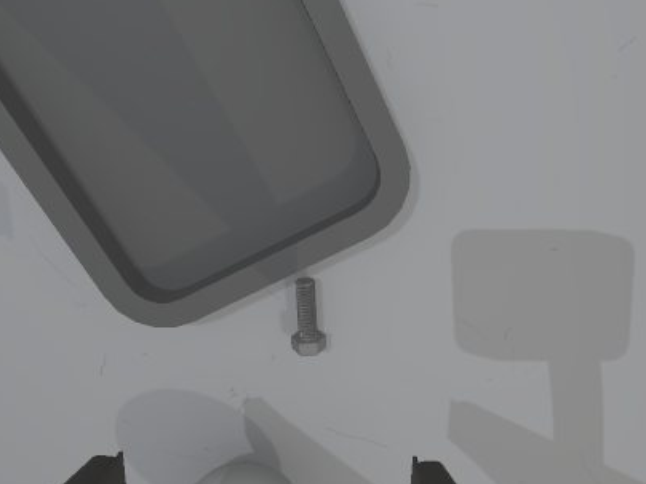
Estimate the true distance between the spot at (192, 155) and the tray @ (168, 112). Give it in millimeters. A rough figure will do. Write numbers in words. Thirteen millimetres.
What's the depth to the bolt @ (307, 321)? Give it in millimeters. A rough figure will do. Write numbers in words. One hundred fifty-one millimetres.
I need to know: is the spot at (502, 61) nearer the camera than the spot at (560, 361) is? Yes.
